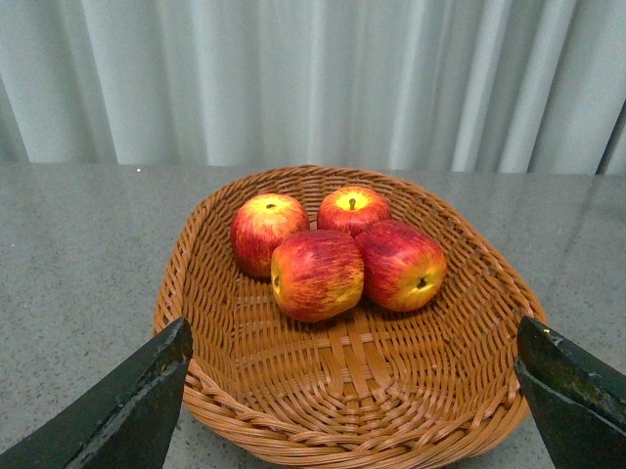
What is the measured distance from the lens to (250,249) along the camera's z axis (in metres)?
0.321

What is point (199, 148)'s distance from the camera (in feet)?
2.110

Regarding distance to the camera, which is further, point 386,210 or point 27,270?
point 27,270

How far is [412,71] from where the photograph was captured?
1.862 ft

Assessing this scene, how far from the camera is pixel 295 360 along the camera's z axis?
0.269m

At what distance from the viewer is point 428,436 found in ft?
0.536

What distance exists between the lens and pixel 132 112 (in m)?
0.602

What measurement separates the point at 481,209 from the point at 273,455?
455 mm

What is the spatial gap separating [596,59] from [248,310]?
61.6cm

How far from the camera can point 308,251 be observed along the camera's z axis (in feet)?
0.886

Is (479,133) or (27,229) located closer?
(27,229)

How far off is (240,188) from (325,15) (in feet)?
0.983

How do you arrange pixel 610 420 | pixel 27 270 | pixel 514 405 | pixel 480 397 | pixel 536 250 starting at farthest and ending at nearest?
pixel 536 250
pixel 27 270
pixel 480 397
pixel 514 405
pixel 610 420

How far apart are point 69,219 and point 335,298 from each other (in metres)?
0.377

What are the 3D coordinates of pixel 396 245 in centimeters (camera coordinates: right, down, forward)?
(6.1, 0.4, 28.3)

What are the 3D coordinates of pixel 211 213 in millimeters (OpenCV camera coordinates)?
(-91, -25, 353)

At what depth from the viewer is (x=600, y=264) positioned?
0.406m
